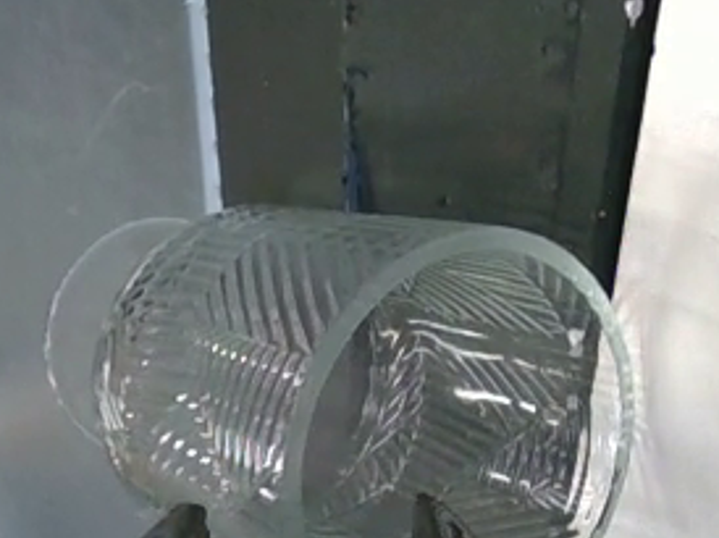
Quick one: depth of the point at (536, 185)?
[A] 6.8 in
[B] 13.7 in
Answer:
A
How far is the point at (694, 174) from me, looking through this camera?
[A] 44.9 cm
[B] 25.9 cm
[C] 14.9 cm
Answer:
C
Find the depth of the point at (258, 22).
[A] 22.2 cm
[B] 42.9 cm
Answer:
A
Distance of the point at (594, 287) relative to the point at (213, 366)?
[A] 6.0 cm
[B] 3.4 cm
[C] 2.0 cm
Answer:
A
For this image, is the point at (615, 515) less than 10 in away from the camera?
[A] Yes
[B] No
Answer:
A
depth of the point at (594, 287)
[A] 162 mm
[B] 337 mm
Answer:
A
